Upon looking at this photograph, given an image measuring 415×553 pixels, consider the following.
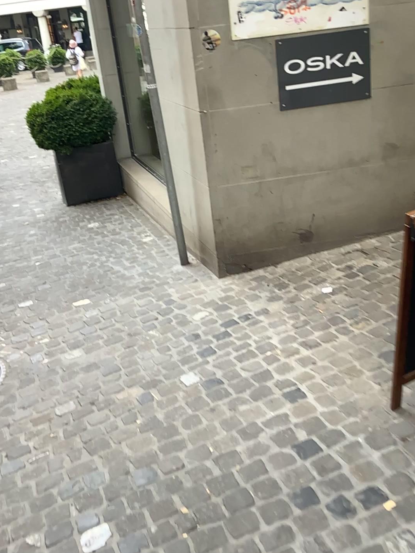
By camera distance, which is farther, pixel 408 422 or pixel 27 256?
pixel 27 256

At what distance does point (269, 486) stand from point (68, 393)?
1.21 meters

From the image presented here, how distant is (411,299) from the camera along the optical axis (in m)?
2.18

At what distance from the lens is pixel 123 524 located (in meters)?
2.13

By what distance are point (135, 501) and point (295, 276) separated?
6.20 feet

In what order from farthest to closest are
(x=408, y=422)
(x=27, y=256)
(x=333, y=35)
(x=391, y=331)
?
(x=27, y=256)
(x=333, y=35)
(x=391, y=331)
(x=408, y=422)

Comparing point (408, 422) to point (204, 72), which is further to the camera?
point (204, 72)

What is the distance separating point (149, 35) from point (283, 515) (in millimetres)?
3240

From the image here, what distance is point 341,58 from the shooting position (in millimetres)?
3539

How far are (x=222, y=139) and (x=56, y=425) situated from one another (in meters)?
1.86

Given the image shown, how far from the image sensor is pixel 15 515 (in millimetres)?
2246

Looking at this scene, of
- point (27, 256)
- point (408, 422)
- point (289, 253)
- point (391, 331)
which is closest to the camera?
point (408, 422)

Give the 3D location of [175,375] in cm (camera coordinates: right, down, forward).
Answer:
(-15, 46, 297)

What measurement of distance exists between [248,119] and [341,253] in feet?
3.40

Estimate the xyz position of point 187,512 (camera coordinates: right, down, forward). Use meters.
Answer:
(-0.06, 0.78, 2.12)

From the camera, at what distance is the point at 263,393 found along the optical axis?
2.70 meters

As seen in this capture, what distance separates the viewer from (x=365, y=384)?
8.58 feet

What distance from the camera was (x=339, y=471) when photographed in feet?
7.10

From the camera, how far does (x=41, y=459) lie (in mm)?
2526

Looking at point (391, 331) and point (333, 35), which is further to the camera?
point (333, 35)

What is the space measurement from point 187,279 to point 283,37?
160 cm

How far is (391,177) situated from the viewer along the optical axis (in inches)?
152

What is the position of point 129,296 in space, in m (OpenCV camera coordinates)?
(-0.49, 0.13, 3.95)
